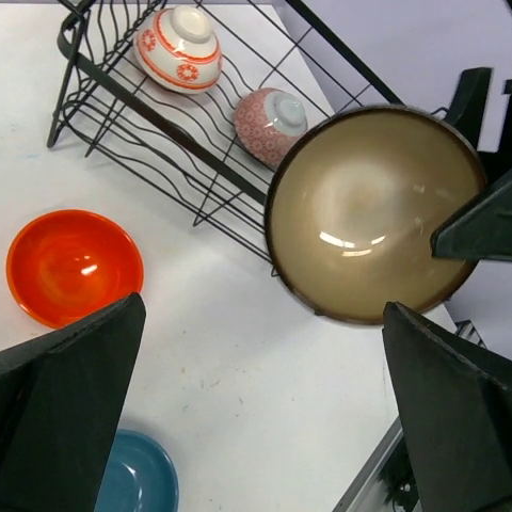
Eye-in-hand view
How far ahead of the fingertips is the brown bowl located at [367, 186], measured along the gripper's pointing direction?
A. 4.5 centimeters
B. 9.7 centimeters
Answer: B
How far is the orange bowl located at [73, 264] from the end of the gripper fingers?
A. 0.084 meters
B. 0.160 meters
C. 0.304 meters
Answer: C
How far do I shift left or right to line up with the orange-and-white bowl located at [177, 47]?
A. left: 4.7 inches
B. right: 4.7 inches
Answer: A
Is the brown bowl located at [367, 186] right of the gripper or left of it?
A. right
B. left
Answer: A
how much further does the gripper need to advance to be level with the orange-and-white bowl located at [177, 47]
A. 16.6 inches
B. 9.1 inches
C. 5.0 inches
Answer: A
